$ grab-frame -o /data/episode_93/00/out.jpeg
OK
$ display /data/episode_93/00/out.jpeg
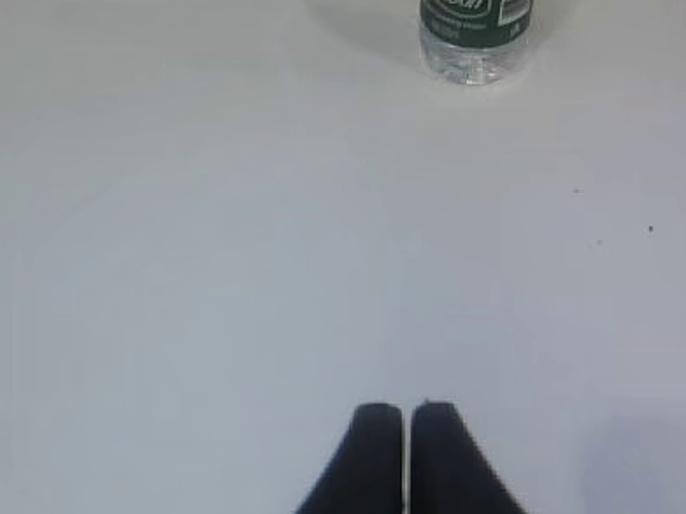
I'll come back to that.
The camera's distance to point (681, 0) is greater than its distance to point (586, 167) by 7.1 cm.
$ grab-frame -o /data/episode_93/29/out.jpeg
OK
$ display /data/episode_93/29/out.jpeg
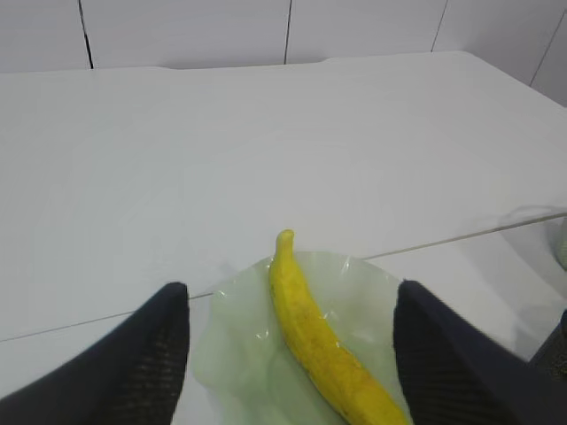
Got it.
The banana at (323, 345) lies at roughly 38.5 cm from the camera.
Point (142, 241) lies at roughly 51.5 cm from the camera.
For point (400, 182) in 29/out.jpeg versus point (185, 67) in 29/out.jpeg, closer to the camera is point (400, 182) in 29/out.jpeg.
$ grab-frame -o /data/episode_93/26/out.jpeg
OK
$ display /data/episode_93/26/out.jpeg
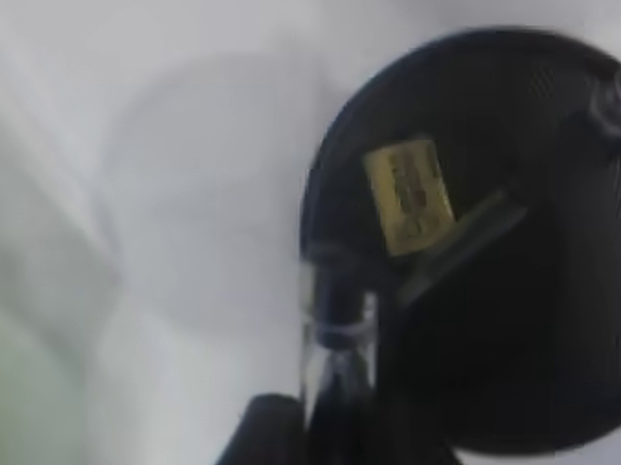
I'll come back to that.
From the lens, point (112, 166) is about 28.1 cm away.
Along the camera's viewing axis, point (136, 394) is 27.7 cm out.
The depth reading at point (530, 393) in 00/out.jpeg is 36.3 cm.
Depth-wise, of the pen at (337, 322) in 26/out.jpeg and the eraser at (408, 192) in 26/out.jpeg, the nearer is the pen.
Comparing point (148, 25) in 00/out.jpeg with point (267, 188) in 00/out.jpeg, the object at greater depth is point (148, 25) in 00/out.jpeg.
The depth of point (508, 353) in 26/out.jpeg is 25.2 cm.
